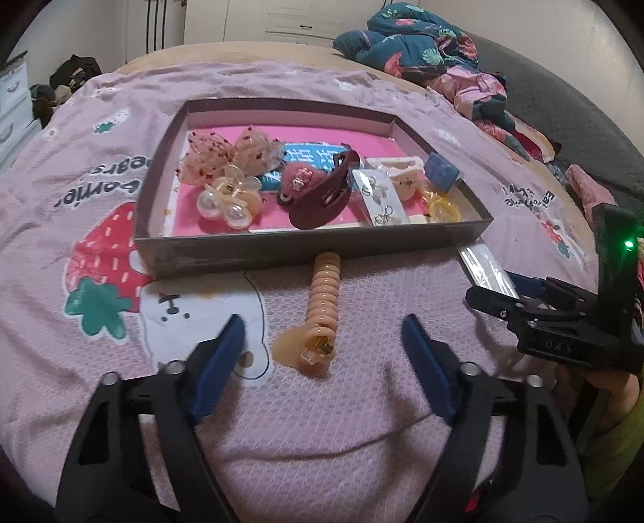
- Which is further into the scene, the spot at column 241, row 243 or the spot at column 326, row 108?
= spot at column 326, row 108
- What distance is there between the spot at column 275, row 103 and the spot at column 326, row 108 in m? A rough figure will do. Leave out the unit.
= 0.07
- distance from camera to the spot at column 456, row 179 in m? A rough figure will do. Leave out the unit.
= 0.23
- Does the gap between the lens and the spot at column 362, row 256 exceed 0.1 m?
= yes
- How far from the camera would you say the spot at column 171, row 372 is in m? A rough figure will do. Leave out the unit.
= 0.06
- So how far is the spot at column 241, row 243 from the spot at column 456, row 179 in m? A rough figure will do. Leave out the unit.
= 0.23
- How far from the camera would you say the spot at column 445, row 151 is in m? A rough figure will do. Leave out the unit.
= 0.35
